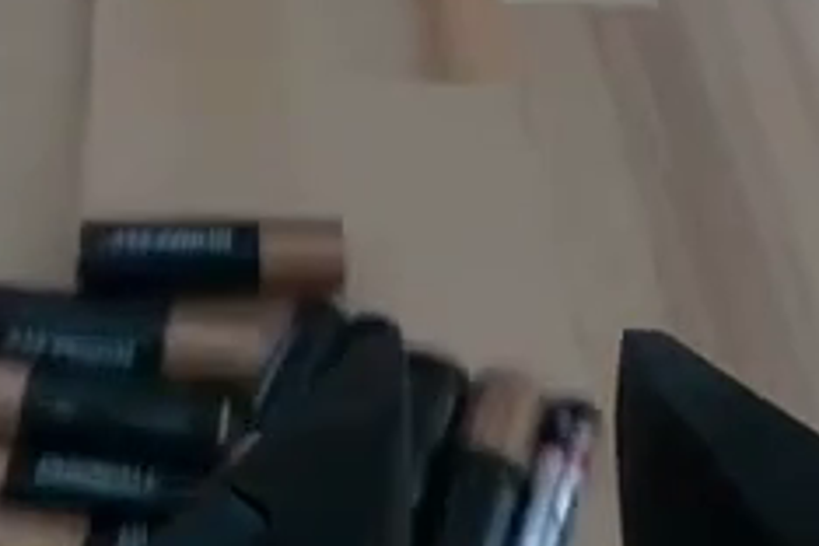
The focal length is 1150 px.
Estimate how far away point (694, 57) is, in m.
0.269
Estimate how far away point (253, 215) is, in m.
0.224
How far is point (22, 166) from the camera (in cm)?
22.3
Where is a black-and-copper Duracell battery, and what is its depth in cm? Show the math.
Position in the image: (141, 257)
Endpoints: (78, 257), (344, 257)
Span in the image = 344 − 78 = 266 px
True span ≈ 4.8 cm
Distance = focal length × true span / span in the image = 1150 × 4.8 / 266 = 20.8 cm
